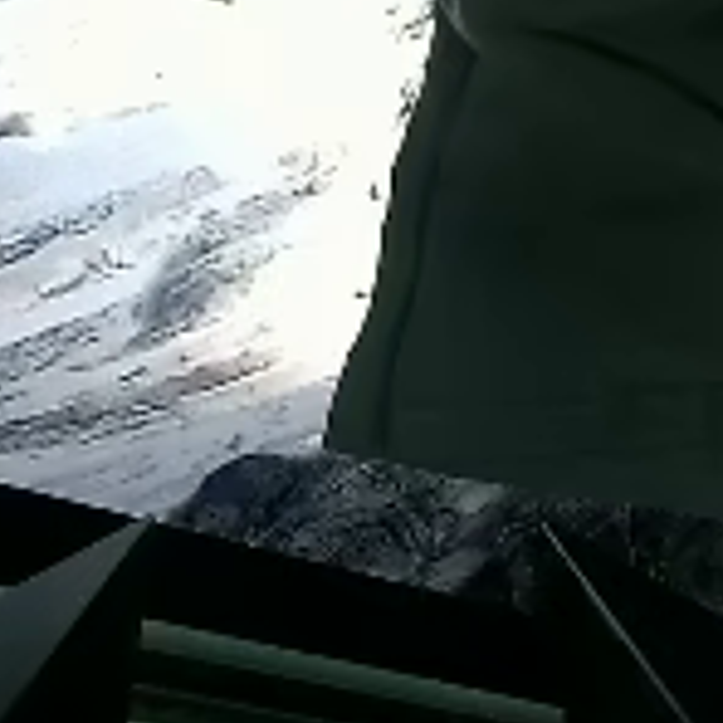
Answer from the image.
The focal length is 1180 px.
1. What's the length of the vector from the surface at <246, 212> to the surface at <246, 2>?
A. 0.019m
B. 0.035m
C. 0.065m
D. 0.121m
C. 0.065m
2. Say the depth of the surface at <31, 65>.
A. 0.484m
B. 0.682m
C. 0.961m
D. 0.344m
D. 0.344m
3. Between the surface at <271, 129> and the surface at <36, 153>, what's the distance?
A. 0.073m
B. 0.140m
A. 0.073m
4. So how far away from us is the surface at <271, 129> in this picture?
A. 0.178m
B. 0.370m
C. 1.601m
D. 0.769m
B. 0.370m
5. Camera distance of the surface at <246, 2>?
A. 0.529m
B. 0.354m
B. 0.354m
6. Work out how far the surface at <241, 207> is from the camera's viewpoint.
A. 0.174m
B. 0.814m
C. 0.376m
C. 0.376m
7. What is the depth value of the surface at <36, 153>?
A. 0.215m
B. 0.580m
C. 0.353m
C. 0.353m
